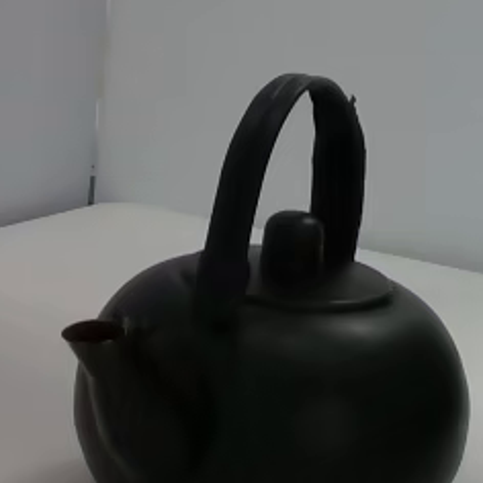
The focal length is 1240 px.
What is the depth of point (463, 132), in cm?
85.2
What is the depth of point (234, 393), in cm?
37.2
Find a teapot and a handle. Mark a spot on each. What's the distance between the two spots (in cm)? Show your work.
Teapot: pixel (275, 391), depth: about 37.4 cm
Handle: pixel (338, 150), depth: about 45.0 cm
Difference in the image plane: about 7.9 cm
Depth difference = 45.0 - 37.4 = 7.6 cm
Straight-line distance = sqrt(difference in the image plane^2 + depth difference^2) = sqrt(7.9^2 + 7.6^2) = 11.0 cm
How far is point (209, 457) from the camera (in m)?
0.371
